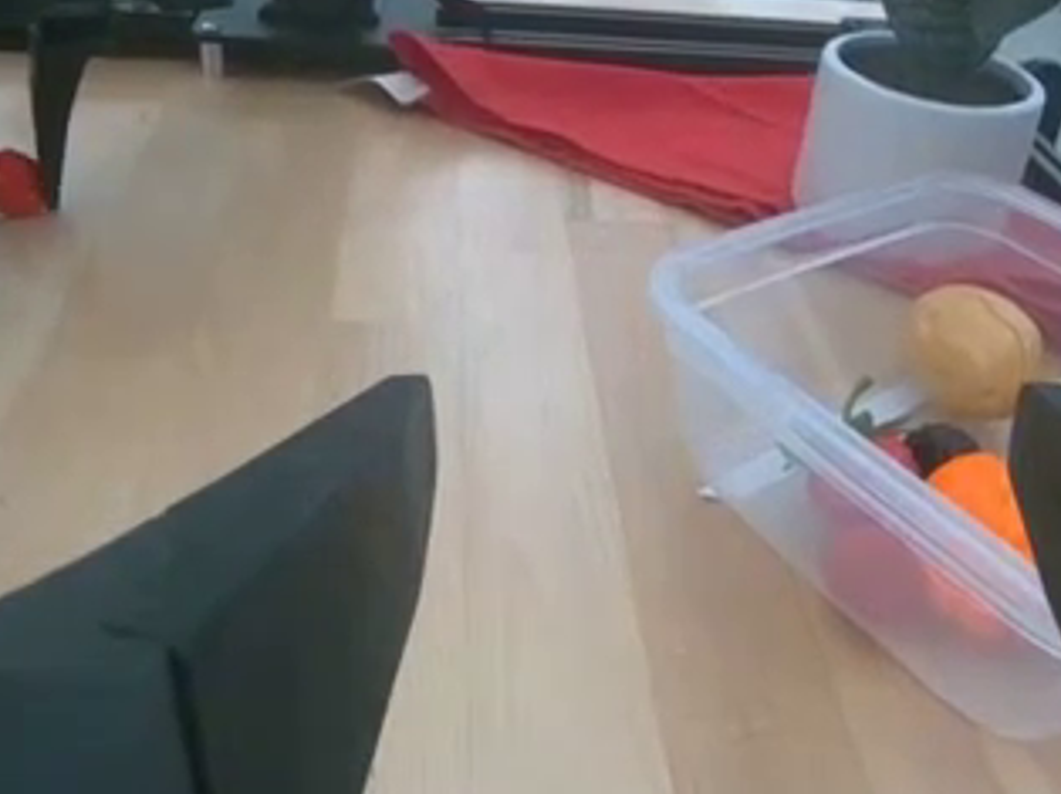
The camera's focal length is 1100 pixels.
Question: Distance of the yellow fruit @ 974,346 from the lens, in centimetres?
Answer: 36.7 centimetres.

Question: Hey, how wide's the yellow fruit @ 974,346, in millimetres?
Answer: 43 millimetres.

